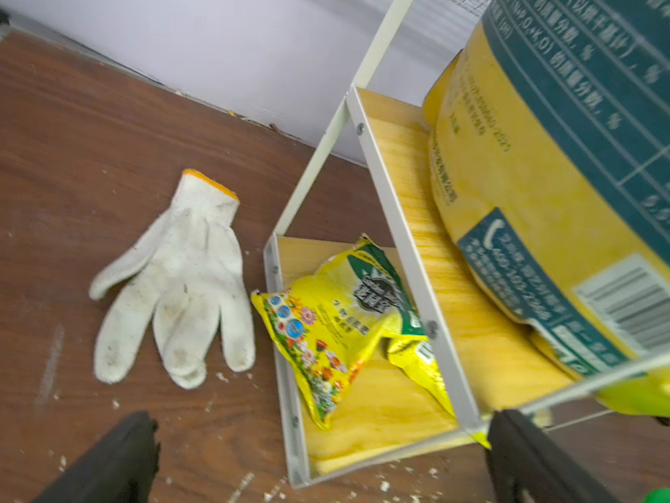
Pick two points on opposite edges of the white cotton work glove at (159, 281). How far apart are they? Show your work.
Physical size ≈ 12.6 cm
Edges: (90, 287), (241, 274)
Size in the image = √((241 − 90)² + (287 − 274)²) = 152 px
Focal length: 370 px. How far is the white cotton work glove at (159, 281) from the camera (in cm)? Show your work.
Distance from the camera = focal length × physical size ÷ size in the image = 370 × 12.6 ÷ 152 = 30.7 cm
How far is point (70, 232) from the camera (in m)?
0.327
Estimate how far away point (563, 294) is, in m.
0.146
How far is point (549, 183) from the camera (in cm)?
14.3
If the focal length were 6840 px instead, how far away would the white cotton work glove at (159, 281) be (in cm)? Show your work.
Distance from the camera = focal length × physical size ÷ size in the image = 6840 × 12.6 ÷ 152 = 567.0 cm
